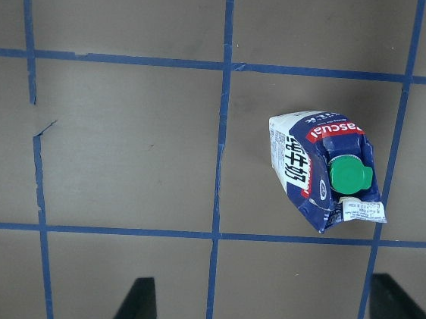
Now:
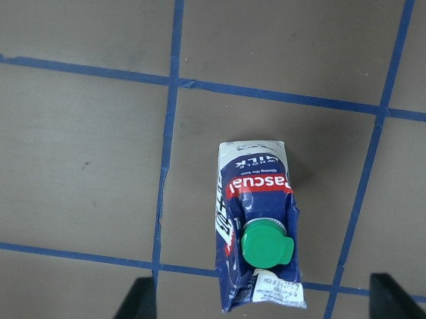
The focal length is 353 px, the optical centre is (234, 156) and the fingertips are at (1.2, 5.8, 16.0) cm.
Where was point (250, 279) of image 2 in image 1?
[337, 206]
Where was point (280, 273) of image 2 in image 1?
[363, 198]
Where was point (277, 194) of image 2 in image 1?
[352, 136]
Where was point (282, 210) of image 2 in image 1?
[358, 147]
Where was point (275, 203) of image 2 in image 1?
[352, 142]
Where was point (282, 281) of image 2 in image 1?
[364, 204]
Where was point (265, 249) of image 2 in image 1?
[350, 178]
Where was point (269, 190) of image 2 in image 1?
[345, 133]
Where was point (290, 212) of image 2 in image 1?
[366, 148]
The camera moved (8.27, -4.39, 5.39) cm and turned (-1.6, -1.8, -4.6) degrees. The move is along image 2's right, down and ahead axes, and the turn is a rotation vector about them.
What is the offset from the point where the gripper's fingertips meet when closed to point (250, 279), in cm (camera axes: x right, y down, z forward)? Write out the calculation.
Match in image 1: (337, 206)
Lens distortion: small
Corrected for the turn = (337, 206) rotated by (1.6, 1.8, 4.6) degrees = (345, 205)
Disparity in x = 345 - 250 = 95 px
Pixels from centre = 345 - 234 = 111 px
Depth = (focal length × move right - pixels from centre × move ahead) / disparity = (353 × 8.27 - 111 × 5.39) / 95 = (2919.31 - 598.29) / 95 = 2321.02 / 95 = 24.4 cm
Right of the camera = (x - centre x) × depth / focal length = (250 - 234) × 24.4 / 353 = 1.1 cm
Down from the camera = (y - centre y) × depth / focal length = (279 - 156) × 24.4 / 353 = 8.5 cm
Offset = (right, down, depth) - fingertips = (1.1, 8.5, 24.4) - (1.2, 5.8, 16.0) = (-0.1, 2.7, 8.4) cm
Between the fingers? no
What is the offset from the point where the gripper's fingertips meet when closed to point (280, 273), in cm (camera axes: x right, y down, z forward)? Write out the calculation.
Match in image 1: (363, 198)
Lens distortion: small
Corrected for the turn = (363, 198) rotated by (1.6, 1.8, 4.6) degrees = (372, 199)
Disparity in x = 372 - 280 = 92 px
Pixels from centre = 372 - 234 = 138 px
Depth = (focal length × move right - pixels from centre × move ahead) / disparity = (353 × 8.27 - 138 × 5.39) / 92 = (2919.31 - 743.82) / 92 = 2175.49 / 92 = 23.6 cm
Right of the camera = (x - centre x) × depth / focal length = (280 - 234) × 23.6 / 353 = 3.1 cm
Down from the camera = (y - centre y) × depth / focal length = (273 - 156) × 23.6 / 353 = 7.8 cm
Offset = (right, down, depth) - fingertips = (3.1, 7.8, 23.6) - (1.2, 5.8, 16.0) = (1.9, 2.0, 7.6) cm
Between the fingers? no
